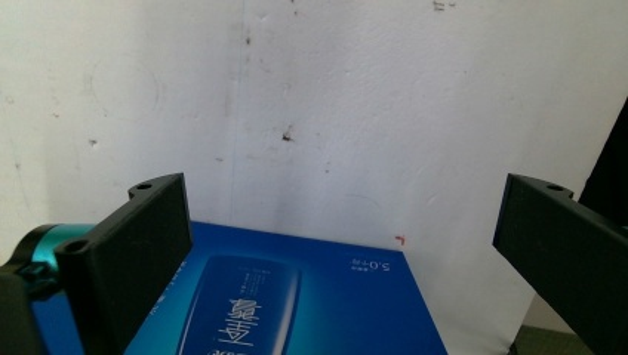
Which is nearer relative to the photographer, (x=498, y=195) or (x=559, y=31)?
(x=559, y=31)

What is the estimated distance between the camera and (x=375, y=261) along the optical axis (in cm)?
26.5

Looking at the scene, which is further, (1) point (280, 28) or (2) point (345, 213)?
(2) point (345, 213)

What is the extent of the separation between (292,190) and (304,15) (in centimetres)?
13.3

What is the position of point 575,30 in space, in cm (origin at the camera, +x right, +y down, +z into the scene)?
(18.9, -10.7, 23.1)

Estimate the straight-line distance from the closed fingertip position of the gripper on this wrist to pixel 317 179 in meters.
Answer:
0.154

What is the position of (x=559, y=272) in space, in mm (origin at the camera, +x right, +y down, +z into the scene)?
(58, 23, 76)

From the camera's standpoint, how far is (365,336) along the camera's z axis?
0.189 m

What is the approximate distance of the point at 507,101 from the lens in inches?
9.76

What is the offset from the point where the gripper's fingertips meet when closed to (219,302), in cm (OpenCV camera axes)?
(-6.6, 6.7, 7.8)

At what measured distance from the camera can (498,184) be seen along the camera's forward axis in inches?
10.66

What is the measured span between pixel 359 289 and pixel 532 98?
19.8 cm

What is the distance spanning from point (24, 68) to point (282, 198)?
0.702 feet

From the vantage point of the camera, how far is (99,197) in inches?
10.61

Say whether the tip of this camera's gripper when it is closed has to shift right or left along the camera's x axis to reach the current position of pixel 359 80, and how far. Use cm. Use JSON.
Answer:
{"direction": "right", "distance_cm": 2.4}

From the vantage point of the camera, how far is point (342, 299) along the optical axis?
21.5cm

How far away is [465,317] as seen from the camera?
12.50 inches

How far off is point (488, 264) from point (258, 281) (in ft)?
0.707

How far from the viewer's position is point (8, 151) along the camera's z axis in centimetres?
25.6

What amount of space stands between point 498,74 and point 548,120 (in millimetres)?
59

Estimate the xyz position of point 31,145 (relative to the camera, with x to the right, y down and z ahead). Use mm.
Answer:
(-225, -26, 254)

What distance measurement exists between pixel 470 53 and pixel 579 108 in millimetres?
102

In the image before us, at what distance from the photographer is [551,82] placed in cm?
24.4

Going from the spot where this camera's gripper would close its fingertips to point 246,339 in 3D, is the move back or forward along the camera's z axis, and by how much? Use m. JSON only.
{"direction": "forward", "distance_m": 0.058}
